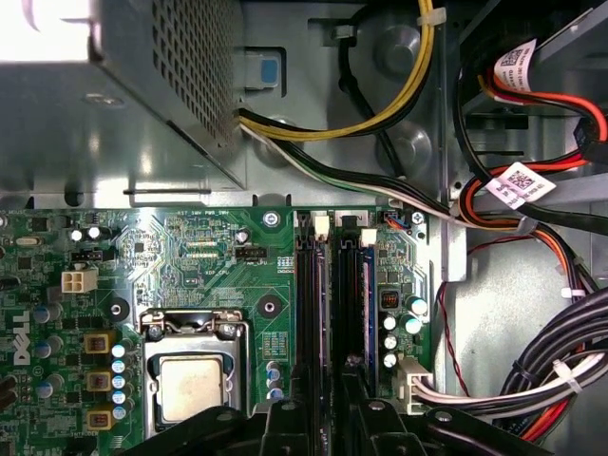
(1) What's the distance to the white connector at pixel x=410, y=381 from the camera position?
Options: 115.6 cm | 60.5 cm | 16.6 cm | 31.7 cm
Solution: 16.6 cm
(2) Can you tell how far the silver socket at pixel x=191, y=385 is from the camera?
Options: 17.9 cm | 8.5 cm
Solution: 17.9 cm
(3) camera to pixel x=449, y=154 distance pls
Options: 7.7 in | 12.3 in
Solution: 7.7 in
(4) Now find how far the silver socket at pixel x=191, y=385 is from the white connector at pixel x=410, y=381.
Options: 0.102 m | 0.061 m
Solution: 0.102 m
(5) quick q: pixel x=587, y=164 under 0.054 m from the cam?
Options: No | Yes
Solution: No
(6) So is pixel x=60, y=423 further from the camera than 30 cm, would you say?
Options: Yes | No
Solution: No
